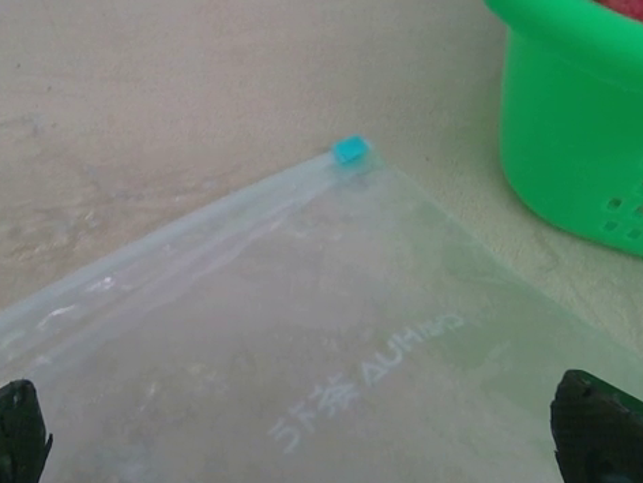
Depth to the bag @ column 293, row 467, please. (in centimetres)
Roughly 15.1 cm from the viewpoint.
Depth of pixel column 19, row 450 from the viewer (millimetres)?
85 mm, roughly.
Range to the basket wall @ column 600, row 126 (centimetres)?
14.5 cm from the camera.
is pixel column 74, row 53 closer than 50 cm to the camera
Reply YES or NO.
YES
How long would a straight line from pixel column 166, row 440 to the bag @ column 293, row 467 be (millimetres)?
Around 38 mm, point to point.
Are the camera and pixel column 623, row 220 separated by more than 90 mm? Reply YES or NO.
YES
